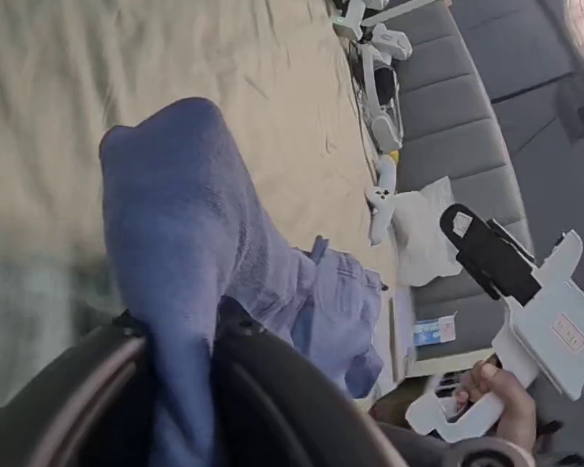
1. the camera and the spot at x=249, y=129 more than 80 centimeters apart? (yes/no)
No.
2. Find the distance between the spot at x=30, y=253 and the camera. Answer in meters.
Somewhere near 0.147 meters.
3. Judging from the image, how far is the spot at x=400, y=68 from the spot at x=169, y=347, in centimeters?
They're about 134.2 centimeters apart.
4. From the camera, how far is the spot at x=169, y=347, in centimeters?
I'd say 9.1 centimeters.
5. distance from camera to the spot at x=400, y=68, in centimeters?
About 125.0 centimeters.
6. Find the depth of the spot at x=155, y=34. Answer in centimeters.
Looks like 24.7 centimeters.
